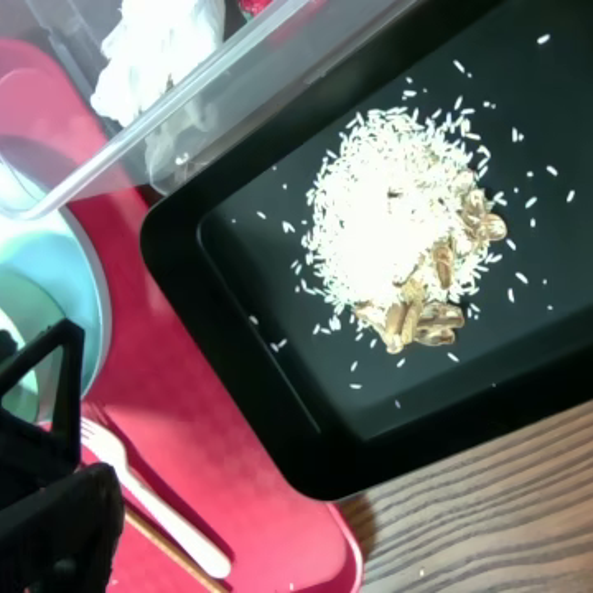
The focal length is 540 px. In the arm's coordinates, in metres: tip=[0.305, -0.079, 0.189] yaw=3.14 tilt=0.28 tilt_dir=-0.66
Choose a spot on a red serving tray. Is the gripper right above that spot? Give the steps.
Red serving tray: at (201, 460)
Spot straight below the gripper: (463, 269)
Gap right in the image ≈ -0.170 m
Gap up in the image ≈ -0.143 m
Image right, in the arm's axes = (cos(yaw), sin(yaw)) = (cos(3.14), sin(3.14)) = (-1.000, 0.002)
Image up, in the arm's axes = (-sin(yaw), cos(yaw)) = (-0.002, -1.000)
Move = gap right × image right + gap up × image up = -0.170 × (-1.000, 0.002) + (-0.143) × (-0.002, -1.000) = (0.170, 0.143) m
Target = tip + move = (0.305, -0.079) + (0.170, 0.143) = (0.475, 0.064) m
Length of the move = √(0.170² + 0.143²) = 0.222 m
Lined up (within 0.02 m)? 0.222 ≥ 0.02, so no
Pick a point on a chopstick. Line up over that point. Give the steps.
Chopstick: at (145, 532)
Spot straight below the gripper: (463, 269)
Gap right in the image ≈ -0.221 m
Gap up in the image ≈ -0.208 m
Image right, in the arm's axes = (cos(yaw), sin(yaw)) = (cos(3.14), sin(3.14)) = (-1.000, 0.002)
Image up, in the arm's axes = (-sin(yaw), cos(yaw)) = (-0.002, -1.000)
Move = gap right × image right + gap up × image up = -0.221 × (-1.000, 0.002) + (-0.208) × (-0.002, -1.000) = (0.221, 0.208) m
Target = tip + move = (0.305, -0.079) + (0.221, 0.208) = (0.526, 0.129) m
Length of the move = √(0.221² + 0.208²) = 0.303 m
Lined up already (within 0.02 m)? 0.303 ≥ 0.02, so no
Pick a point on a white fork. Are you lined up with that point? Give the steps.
White fork: at (102, 442)
Spot straight below the gripper: (463, 269)
Gap right in the image ≈ -0.244 m
Gap up in the image ≈ -0.136 m
Image right, in the arm's axes = (cos(yaw), sin(yaw)) = (cos(3.14), sin(3.14)) = (-1.000, 0.002)
Image up, in the arm's axes = (-sin(yaw), cos(yaw)) = (-0.002, -1.000)
Move = gap right × image right + gap up × image up = -0.244 × (-1.000, 0.002) + (-0.136) × (-0.002, -1.000) = (0.244, 0.136) m
Target = tip + move = (0.305, -0.079) + (0.244, 0.136) = (0.549, 0.057) m
Length of the move = √(0.244² + 0.136²) = 0.279 m
Lined up (within 0.02 m)? 0.279 ≥ 0.02, so no
